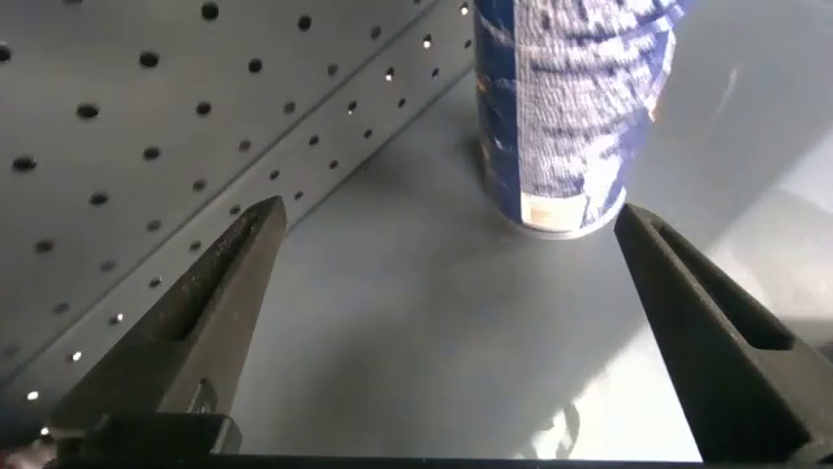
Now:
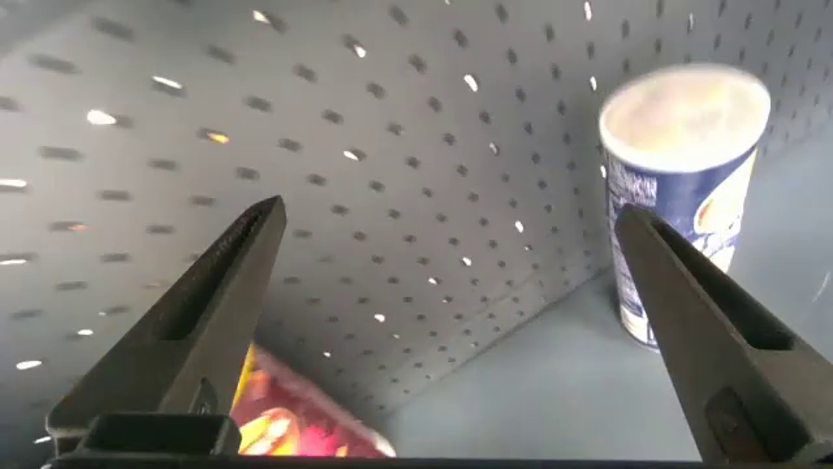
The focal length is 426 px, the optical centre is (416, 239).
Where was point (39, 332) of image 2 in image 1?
out of view
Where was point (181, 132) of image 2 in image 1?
out of view
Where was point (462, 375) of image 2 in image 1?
hidden
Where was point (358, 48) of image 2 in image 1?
out of view
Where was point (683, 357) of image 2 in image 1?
on the gripper
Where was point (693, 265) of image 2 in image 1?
on the gripper
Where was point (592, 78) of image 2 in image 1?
out of view
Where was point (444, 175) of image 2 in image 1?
out of view
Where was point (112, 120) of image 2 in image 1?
out of view
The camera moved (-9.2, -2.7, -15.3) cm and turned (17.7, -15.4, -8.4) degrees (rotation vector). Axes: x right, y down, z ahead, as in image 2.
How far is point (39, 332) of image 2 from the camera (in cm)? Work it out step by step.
Match in image 1: out of view, so can't triangulate
Depth by eye: about 20.5 cm
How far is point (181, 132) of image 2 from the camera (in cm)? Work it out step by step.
Match in image 1: out of view, so can't triangulate
Depth by eye: about 18.4 cm
